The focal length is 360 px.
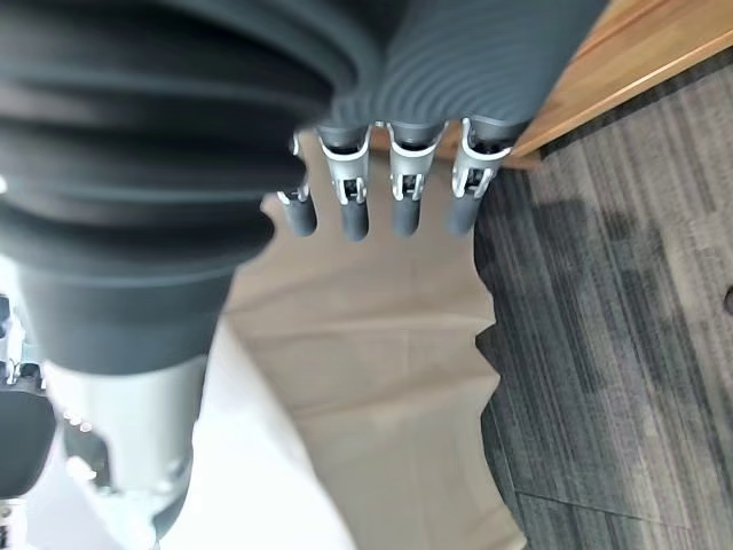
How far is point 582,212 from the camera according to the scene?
1.930 ft

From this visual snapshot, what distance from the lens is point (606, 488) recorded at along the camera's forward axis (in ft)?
2.014

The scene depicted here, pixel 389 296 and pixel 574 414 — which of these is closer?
pixel 389 296

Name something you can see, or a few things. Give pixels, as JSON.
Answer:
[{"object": "dark floor", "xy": [617, 321]}]

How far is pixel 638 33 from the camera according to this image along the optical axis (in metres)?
0.284

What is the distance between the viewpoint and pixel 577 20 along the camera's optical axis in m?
0.063

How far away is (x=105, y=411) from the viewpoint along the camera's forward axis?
72 millimetres

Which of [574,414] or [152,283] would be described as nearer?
[152,283]

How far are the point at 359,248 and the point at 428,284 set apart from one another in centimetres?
12.0

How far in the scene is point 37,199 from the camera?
5.3cm

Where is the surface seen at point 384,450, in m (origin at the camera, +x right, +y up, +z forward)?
(0.042, -0.192, 0.445)

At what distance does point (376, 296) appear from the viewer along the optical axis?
1.567ft

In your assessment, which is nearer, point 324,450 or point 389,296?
point 324,450

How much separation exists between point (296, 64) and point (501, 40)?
0.037 meters

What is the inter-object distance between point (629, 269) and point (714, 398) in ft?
0.663

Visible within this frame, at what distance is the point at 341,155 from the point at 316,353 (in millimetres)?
327

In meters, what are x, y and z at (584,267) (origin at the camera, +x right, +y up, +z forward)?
(0.386, 0.046, 0.596)

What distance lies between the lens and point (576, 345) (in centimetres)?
62.3
